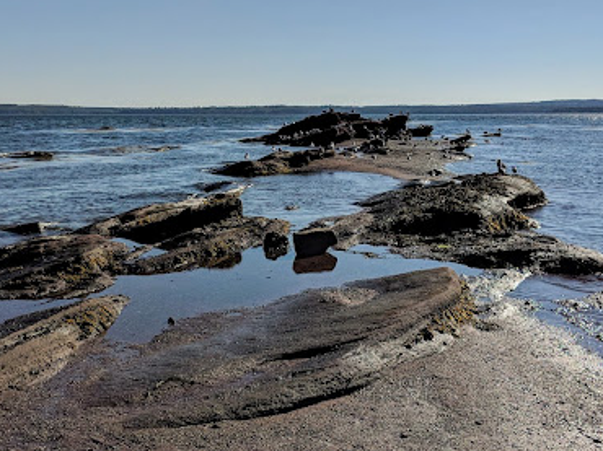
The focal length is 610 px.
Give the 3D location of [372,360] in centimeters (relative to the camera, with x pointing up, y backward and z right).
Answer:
(-161, -721, 84)

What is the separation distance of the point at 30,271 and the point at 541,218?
14499 millimetres

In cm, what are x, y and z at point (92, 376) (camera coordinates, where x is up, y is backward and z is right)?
(-178, -706, -246)

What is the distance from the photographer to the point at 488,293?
1048 cm

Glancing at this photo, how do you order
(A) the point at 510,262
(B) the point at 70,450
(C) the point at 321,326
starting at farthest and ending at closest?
(A) the point at 510,262 → (C) the point at 321,326 → (B) the point at 70,450

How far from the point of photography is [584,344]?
27.4 feet

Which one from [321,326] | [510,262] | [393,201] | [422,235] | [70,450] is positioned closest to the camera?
[70,450]

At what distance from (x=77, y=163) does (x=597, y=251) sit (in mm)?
32449

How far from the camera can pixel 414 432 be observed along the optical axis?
5777mm

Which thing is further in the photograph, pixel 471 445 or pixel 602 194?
pixel 602 194

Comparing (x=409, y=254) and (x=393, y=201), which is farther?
(x=393, y=201)

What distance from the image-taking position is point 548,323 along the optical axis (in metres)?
9.19

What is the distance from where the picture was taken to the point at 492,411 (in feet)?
20.7

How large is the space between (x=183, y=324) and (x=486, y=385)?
4407 mm

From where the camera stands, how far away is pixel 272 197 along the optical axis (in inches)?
923

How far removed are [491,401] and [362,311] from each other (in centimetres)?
261

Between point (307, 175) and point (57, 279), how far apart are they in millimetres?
21019

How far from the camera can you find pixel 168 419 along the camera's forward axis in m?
5.94

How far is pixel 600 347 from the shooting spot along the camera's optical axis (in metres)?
8.25

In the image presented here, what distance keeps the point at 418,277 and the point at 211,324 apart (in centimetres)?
348

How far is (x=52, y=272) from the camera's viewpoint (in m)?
11.4

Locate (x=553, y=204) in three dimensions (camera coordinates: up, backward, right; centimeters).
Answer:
(75, -2162, 894)

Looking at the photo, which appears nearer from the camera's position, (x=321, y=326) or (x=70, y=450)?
(x=70, y=450)
